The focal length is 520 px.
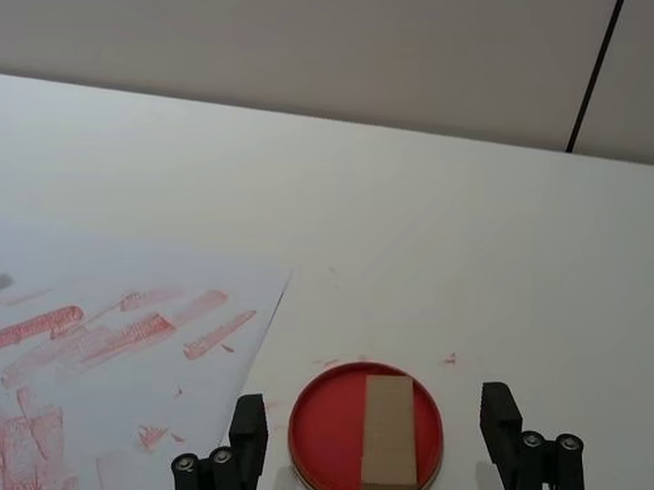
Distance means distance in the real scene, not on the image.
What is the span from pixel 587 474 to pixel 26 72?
0.54 m

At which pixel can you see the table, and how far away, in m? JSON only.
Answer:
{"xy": [531, 259], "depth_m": 0.292}

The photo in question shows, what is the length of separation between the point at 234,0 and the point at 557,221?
27.6 cm

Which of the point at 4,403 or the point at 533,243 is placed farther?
the point at 533,243

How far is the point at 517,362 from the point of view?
0.24 meters

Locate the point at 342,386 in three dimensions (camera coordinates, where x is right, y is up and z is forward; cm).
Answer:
(0.7, -6.3, 22.8)

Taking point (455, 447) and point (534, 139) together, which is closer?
point (455, 447)

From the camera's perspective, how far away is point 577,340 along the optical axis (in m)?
0.25

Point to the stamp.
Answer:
(387, 441)

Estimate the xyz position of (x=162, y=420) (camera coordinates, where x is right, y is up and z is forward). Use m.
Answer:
(-0.072, -0.077, 0.227)

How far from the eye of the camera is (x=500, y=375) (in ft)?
0.77

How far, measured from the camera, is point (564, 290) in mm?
273

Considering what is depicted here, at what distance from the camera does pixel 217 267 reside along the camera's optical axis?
300 mm

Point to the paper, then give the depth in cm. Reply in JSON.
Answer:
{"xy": [140, 286], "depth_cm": 29.1}

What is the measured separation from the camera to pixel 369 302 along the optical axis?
0.906ft

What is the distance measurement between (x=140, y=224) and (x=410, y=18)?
0.22 metres

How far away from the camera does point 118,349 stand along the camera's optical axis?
0.26 metres

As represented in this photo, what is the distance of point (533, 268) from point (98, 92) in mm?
380

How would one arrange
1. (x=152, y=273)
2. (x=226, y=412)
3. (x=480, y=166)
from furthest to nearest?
1. (x=480, y=166)
2. (x=152, y=273)
3. (x=226, y=412)

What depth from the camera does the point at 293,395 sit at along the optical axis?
0.23 m
